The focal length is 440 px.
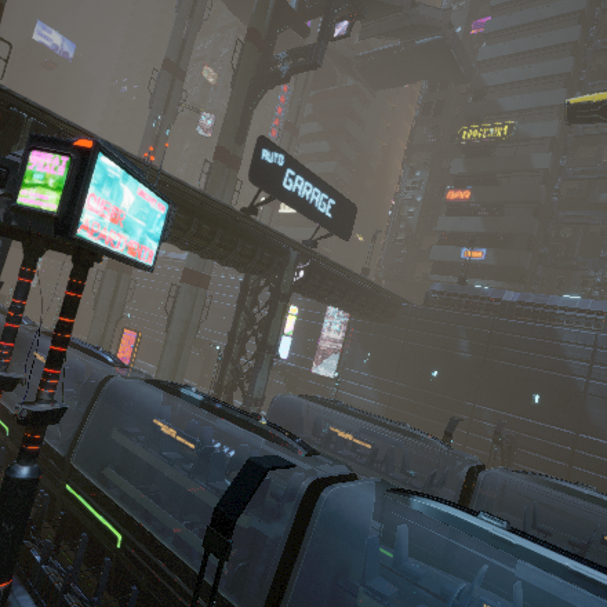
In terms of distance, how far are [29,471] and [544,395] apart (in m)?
28.0

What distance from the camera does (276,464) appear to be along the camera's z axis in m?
5.44

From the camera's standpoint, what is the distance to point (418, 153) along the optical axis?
163 feet

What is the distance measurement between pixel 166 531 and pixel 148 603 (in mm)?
2099

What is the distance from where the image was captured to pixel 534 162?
40150 mm

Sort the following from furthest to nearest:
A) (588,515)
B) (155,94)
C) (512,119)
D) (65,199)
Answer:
(512,119), (155,94), (588,515), (65,199)

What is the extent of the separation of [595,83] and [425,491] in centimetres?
4233

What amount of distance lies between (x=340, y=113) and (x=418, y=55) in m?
16.2

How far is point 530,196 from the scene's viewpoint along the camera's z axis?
3969 cm

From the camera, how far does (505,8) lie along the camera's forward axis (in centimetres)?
4574

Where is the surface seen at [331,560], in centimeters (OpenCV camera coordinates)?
(55, 501, 840)

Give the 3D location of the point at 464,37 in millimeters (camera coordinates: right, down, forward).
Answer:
(17742, -29224, 49940)

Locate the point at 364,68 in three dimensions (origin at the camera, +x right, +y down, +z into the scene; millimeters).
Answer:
(6805, -26023, 50067)

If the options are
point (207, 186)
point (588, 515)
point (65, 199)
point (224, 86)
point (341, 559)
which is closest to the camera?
point (65, 199)

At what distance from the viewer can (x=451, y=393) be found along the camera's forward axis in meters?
30.6

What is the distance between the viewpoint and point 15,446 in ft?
50.2

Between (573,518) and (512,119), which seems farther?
(512,119)

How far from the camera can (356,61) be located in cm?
5019

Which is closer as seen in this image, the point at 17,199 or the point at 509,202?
the point at 17,199

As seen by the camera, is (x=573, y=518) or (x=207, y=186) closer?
(x=573, y=518)

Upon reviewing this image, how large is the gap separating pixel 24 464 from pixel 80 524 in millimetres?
5773

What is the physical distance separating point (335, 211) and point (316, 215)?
156 centimetres

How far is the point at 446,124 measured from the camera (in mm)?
49647
